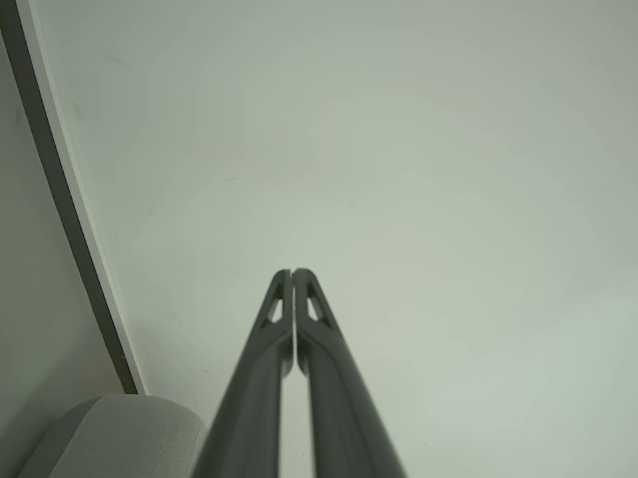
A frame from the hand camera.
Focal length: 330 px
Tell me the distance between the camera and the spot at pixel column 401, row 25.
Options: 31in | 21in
21in
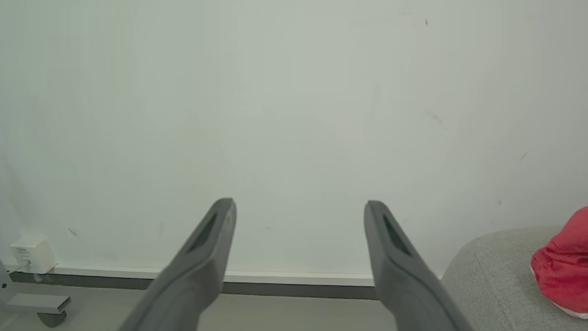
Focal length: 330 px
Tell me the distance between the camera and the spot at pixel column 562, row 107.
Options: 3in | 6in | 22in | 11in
22in
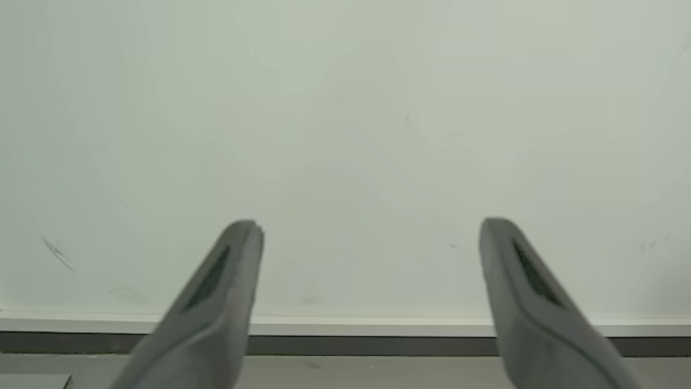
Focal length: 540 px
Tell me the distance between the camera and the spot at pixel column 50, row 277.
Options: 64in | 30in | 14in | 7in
30in
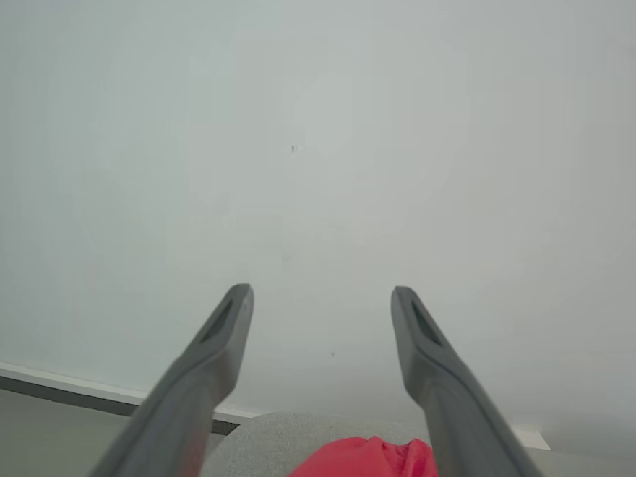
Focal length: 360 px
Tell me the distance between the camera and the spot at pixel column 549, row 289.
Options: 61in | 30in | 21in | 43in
21in
